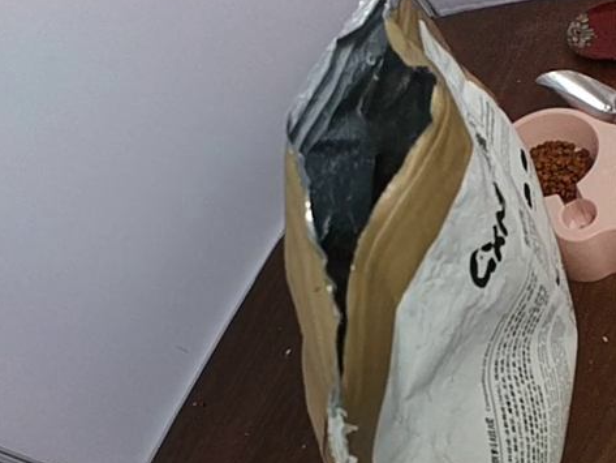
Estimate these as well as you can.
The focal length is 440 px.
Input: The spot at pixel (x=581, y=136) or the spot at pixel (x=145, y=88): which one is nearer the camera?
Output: The spot at pixel (x=581, y=136) is in front.
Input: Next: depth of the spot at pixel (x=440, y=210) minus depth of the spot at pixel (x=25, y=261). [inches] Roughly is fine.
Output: Depth difference is -17 inches.
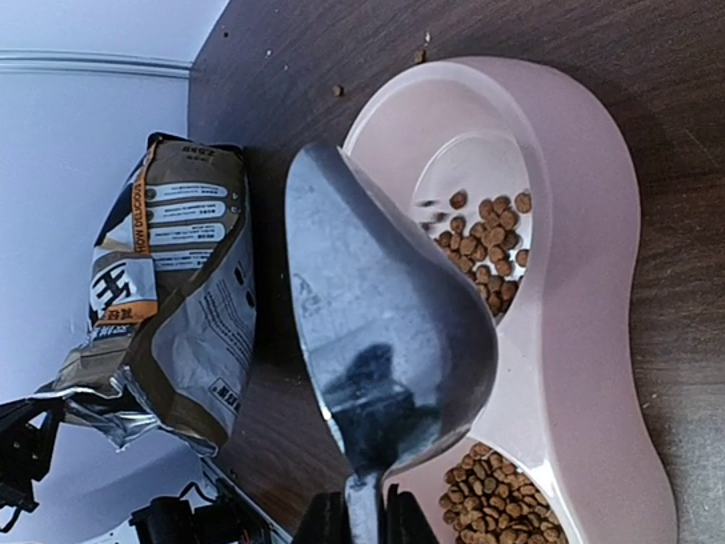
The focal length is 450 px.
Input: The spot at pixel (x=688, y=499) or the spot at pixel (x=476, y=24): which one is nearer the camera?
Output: The spot at pixel (x=688, y=499) is in front.
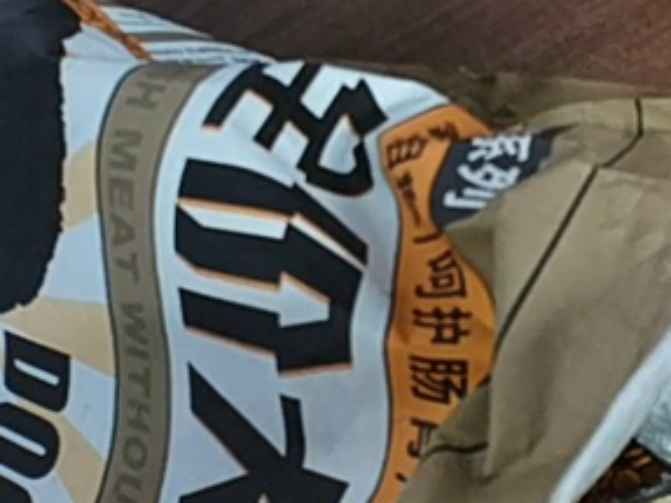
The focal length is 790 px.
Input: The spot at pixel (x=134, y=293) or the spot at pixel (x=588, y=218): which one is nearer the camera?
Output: The spot at pixel (x=588, y=218) is in front.
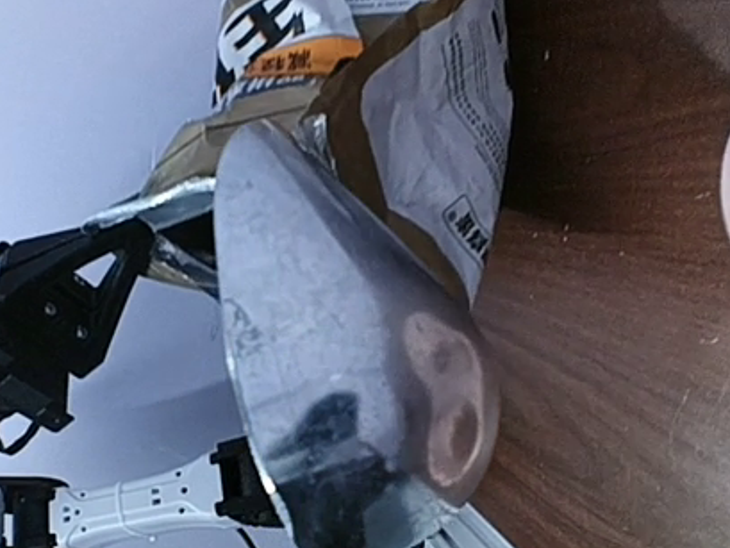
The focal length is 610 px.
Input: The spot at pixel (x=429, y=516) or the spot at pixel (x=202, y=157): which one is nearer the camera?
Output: The spot at pixel (x=429, y=516) is in front.
